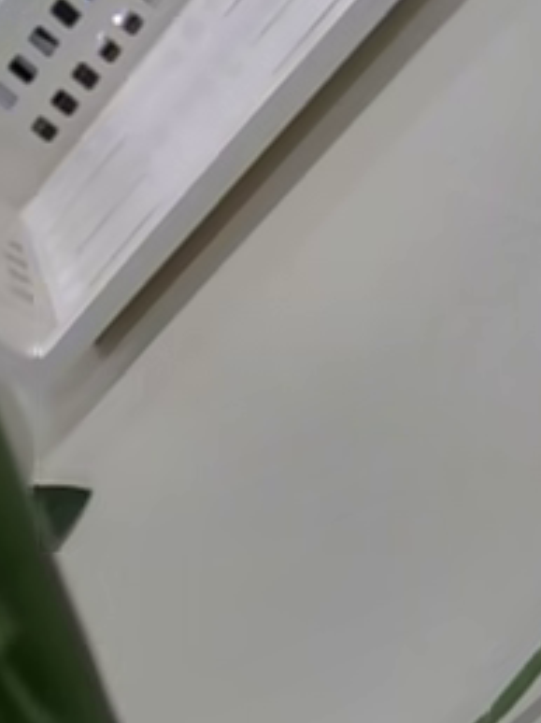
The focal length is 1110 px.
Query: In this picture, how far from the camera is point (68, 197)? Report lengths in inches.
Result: 33.0
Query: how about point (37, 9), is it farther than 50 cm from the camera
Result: yes
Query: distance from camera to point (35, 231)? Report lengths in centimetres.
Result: 85.7
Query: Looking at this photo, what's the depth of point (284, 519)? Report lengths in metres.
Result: 0.522
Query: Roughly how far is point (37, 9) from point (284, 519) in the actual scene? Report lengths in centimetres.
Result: 47.1
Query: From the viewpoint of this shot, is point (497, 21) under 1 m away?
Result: yes
